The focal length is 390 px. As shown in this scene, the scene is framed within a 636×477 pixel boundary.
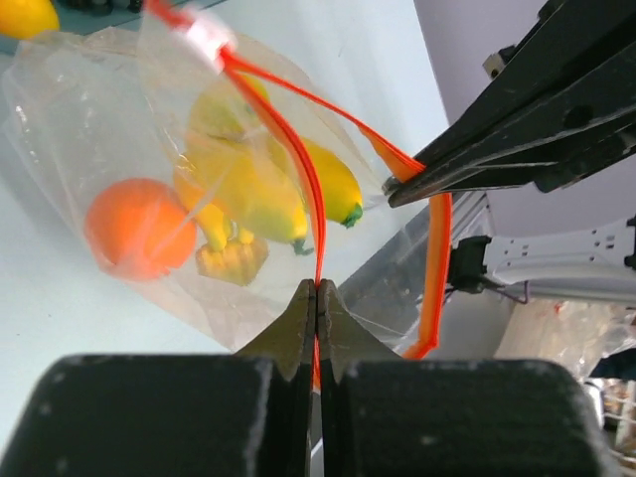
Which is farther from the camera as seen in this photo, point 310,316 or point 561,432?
point 310,316

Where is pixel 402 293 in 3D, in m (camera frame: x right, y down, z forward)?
(0.141, 0.090, 0.674)

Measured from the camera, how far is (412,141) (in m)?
0.707

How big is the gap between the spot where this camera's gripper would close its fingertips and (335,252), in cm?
41.8

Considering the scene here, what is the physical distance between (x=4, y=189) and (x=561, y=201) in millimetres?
900

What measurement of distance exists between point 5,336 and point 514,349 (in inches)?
37.19

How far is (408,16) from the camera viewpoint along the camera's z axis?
703 mm

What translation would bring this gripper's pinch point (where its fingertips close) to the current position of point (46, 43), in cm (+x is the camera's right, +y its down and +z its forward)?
(-20.5, -16.6, 13.9)

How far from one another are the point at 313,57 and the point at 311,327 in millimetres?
523

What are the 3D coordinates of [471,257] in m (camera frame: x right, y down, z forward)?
(0.235, 0.025, 0.607)

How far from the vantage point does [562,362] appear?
2.626 feet

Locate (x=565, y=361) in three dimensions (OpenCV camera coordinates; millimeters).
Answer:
(507, 248, 798)

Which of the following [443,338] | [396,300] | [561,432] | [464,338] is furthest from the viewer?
[464,338]

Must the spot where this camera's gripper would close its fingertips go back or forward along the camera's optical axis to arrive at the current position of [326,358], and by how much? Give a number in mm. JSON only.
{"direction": "back", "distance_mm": 71}

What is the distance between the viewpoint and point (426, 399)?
3.2 centimetres

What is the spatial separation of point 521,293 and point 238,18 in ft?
2.795

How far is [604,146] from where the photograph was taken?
170mm

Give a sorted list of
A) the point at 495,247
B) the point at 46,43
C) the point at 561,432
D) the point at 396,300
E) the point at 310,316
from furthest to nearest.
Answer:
the point at 396,300, the point at 495,247, the point at 46,43, the point at 310,316, the point at 561,432

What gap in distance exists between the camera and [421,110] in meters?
0.727

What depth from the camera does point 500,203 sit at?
35.21 inches

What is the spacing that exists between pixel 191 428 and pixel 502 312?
3.449ft

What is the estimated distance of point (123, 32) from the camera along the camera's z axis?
0.336 metres

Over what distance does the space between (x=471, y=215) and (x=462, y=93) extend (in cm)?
25.9

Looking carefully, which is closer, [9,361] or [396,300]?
[9,361]

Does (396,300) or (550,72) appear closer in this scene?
(550,72)

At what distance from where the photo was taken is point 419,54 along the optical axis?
0.726 m

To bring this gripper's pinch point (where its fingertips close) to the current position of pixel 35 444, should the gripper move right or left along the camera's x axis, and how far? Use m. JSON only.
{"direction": "left", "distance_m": 0.021}
